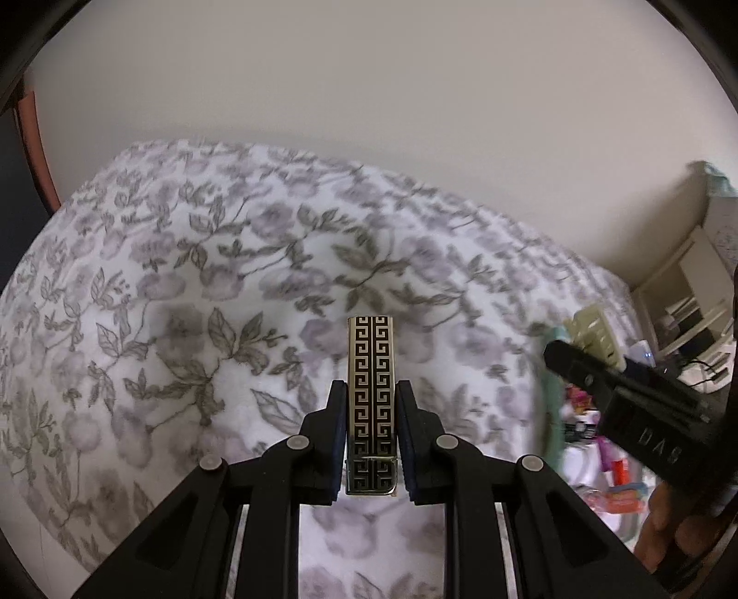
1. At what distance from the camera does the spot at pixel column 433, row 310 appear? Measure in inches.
Somewhere near 12.3 in.
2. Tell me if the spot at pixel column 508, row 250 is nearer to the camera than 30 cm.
No
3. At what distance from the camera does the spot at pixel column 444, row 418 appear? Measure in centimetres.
25.2 cm from the camera.
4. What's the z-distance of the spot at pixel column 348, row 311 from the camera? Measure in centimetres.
I'd say 29.0 cm.
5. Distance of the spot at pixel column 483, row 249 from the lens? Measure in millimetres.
About 387 mm from the camera.
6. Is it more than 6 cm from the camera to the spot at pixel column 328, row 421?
Yes
